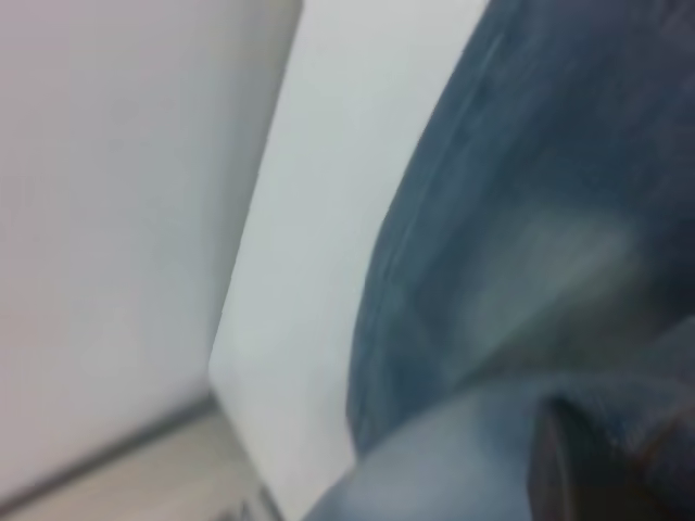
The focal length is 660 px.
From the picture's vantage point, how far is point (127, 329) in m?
0.682

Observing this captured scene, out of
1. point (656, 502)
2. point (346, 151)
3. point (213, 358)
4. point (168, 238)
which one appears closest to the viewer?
point (656, 502)

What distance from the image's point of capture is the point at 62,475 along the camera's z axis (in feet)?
3.014

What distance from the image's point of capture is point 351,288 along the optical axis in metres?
0.471

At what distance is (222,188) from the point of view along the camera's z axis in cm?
56.3

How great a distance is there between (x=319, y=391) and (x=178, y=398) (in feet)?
1.273

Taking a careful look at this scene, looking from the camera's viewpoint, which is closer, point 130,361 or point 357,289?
point 357,289

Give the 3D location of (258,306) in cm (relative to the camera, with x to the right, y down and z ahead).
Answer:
(-8.2, 4.0, 65.5)

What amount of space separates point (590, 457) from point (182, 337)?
700 mm

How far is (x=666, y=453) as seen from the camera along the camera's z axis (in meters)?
0.107

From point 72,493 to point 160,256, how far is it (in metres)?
0.495

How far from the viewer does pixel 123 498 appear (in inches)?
36.65

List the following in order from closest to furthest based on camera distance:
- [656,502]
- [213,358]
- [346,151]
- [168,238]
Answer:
[656,502]
[346,151]
[168,238]
[213,358]

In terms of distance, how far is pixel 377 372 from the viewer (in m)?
0.427

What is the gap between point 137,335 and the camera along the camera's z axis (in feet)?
2.312

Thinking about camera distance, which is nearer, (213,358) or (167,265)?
(167,265)

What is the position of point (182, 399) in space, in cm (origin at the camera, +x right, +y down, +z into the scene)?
(-22.3, 18.9, 93.4)

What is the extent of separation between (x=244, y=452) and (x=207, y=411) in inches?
3.28

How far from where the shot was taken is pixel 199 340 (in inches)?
31.36

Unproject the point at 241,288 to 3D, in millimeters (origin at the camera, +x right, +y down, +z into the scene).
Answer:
(-103, 23, 678)

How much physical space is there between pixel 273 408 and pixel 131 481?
33.5 cm

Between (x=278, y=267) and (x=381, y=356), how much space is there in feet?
0.604
